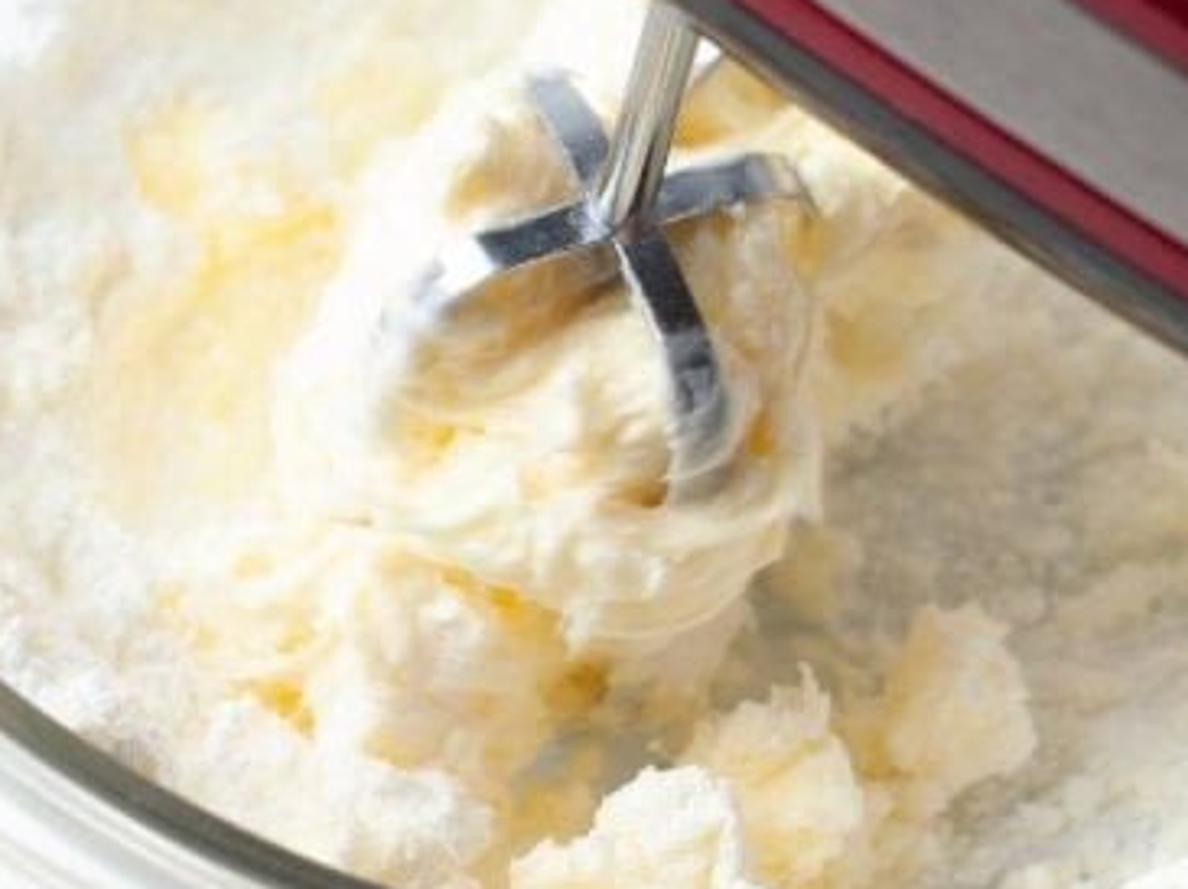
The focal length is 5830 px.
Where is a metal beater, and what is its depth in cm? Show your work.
Location: (623, 236)
Edge pixels: (649, 4), (672, 490)
Size in the image = √((672 − 649)² + (490 − 4)²) = 487 px
Actual size ≈ 4.8 cm
Distance from the camera = focal length × actual size ÷ size in the image = 5830 × 4.8 ÷ 487 = 57.5 cm
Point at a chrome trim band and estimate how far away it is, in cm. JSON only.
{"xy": [1082, 56], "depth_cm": 47.7}
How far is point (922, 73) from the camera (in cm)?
48.5
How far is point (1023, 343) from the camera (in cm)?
61.3
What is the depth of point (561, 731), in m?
0.591
